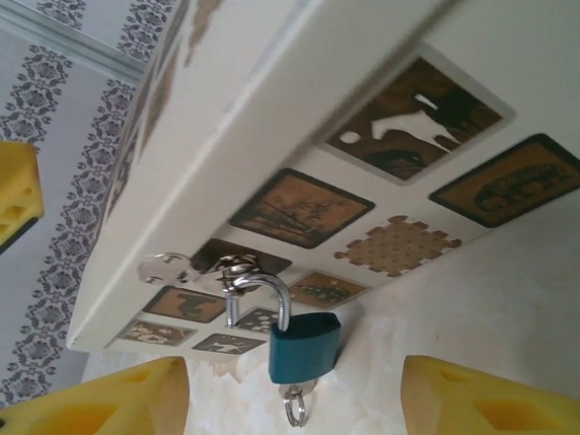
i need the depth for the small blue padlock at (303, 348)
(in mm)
Depth: 137 millimeters.
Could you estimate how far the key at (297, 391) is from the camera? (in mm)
161 millimeters from the camera.
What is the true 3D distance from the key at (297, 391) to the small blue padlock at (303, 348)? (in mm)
Looks like 35 millimeters.
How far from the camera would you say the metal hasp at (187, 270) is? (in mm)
It's 124 millimeters away.
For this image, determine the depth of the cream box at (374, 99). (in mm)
Its depth is about 72 millimeters.
